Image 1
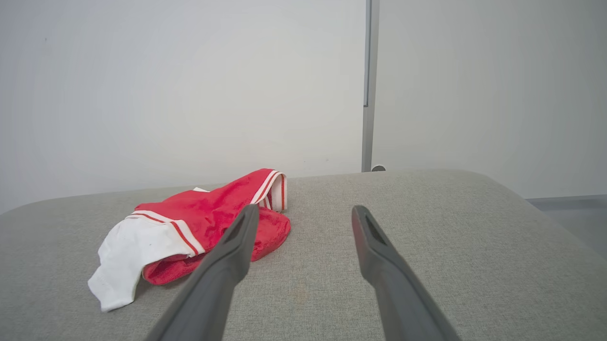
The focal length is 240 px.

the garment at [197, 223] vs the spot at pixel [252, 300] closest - The spot at pixel [252, 300].
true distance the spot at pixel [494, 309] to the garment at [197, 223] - 310 mm.
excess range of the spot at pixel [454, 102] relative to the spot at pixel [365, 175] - 152 mm.
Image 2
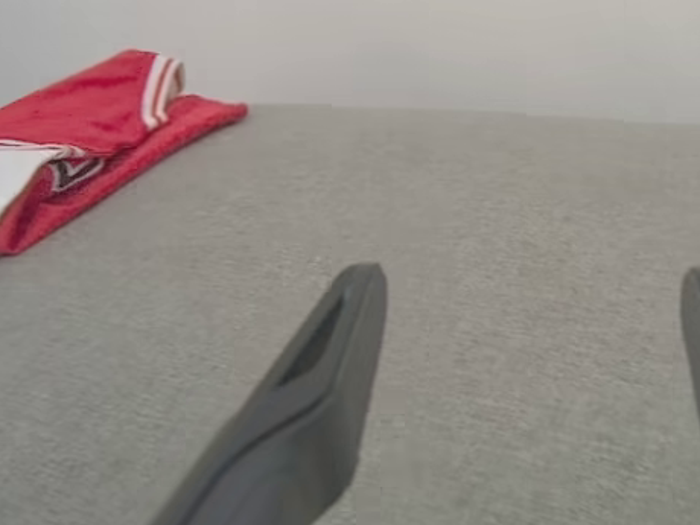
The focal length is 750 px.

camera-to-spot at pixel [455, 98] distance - 661 mm.
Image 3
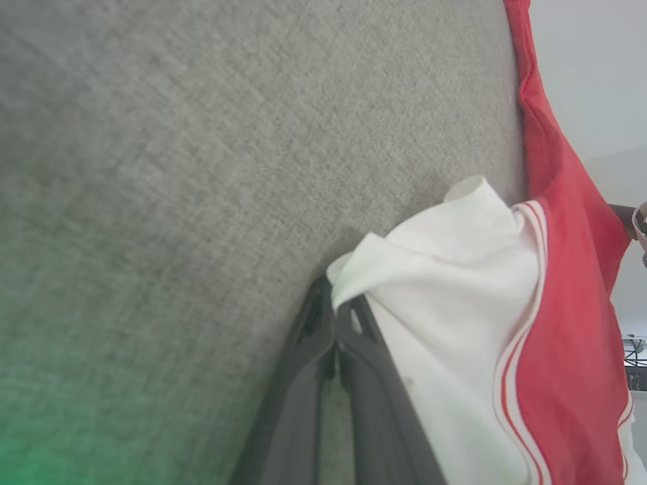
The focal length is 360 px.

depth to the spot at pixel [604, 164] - 567 mm.
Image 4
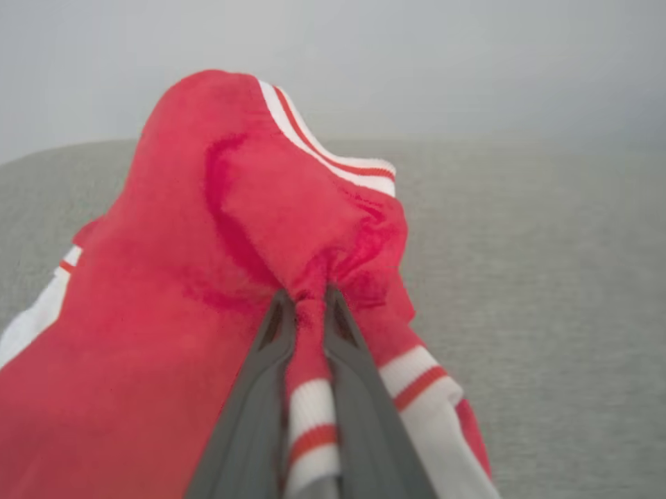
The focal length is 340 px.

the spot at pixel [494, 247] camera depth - 205 mm.
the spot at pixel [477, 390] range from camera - 162 mm.
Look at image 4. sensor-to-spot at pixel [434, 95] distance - 320 mm.
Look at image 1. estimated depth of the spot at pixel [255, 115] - 611 mm.
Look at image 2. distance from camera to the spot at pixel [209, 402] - 298 mm.
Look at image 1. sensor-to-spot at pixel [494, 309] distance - 207 mm.
